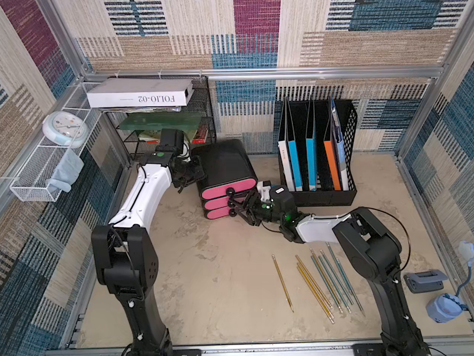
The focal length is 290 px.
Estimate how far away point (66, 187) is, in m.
0.670
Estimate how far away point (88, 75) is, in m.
0.931
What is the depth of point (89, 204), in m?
0.994
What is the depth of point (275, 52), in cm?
92.0
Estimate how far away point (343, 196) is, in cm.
102.0
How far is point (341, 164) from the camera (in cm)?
90.8
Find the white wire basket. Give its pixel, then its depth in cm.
(44, 176), 71.6 cm
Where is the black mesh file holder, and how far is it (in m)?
(313, 164), 0.923 m
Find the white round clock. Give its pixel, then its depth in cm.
(69, 129), 76.9 cm
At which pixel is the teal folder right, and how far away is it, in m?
(311, 151), 0.878 m
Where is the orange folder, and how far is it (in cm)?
(335, 175), 97.0 cm
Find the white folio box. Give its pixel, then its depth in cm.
(123, 92), 79.9 cm
